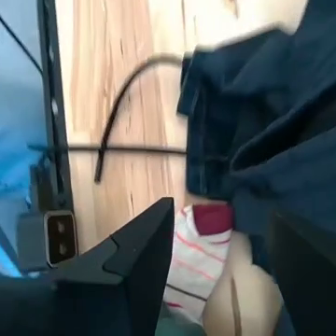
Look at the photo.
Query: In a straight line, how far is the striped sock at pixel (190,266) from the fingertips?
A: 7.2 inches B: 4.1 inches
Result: A
